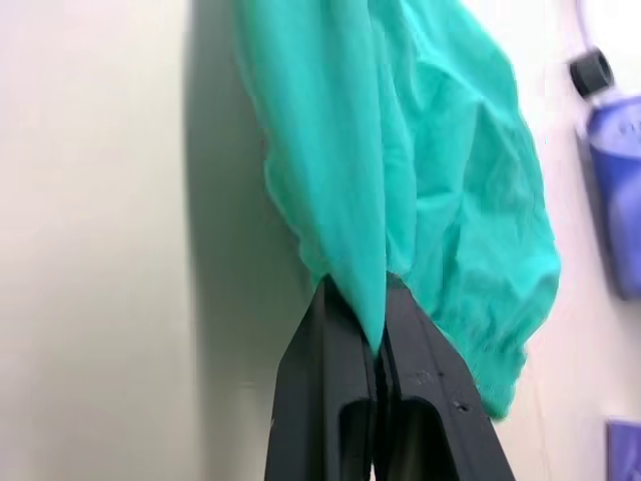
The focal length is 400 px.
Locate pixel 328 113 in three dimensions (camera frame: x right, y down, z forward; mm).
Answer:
(2, -26, 80)

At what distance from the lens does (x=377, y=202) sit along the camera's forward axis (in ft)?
0.247

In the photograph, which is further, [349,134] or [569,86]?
[569,86]

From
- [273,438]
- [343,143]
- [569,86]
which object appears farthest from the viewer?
[569,86]

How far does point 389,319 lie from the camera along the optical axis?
0.069 m

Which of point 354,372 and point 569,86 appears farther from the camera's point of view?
point 569,86

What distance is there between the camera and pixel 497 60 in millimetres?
219

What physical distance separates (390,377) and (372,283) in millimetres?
16

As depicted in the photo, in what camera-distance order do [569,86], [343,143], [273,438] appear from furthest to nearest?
[569,86] > [343,143] > [273,438]

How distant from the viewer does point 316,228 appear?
0.078 metres

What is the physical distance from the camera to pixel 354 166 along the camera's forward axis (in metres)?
0.076

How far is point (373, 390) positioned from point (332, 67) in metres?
0.063

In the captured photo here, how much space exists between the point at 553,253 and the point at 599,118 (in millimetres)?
384

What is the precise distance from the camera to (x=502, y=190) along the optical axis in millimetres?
196

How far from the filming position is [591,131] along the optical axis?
514 mm

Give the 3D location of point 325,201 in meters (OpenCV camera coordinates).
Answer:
(0.002, -0.008, 0.078)

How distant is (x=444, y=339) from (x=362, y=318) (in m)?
0.014

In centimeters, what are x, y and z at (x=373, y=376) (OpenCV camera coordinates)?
(0.9, 2.2, 6.3)

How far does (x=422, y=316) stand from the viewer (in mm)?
71

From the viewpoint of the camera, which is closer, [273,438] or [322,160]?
[273,438]

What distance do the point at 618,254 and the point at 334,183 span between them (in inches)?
20.81

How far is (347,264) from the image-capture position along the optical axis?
0.239 feet

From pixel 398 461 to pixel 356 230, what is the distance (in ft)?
0.128
